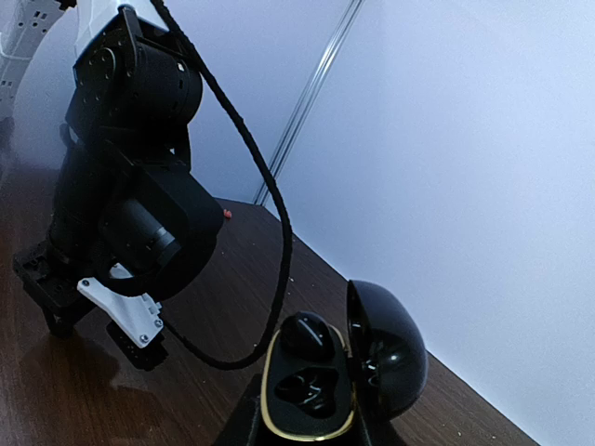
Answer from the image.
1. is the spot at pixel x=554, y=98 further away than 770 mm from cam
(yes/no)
no
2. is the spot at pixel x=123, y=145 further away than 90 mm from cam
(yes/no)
yes
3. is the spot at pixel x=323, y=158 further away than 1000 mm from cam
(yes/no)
no
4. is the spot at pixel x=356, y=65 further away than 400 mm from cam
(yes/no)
yes
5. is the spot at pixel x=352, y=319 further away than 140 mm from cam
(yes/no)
no
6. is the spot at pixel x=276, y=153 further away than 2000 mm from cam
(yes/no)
no
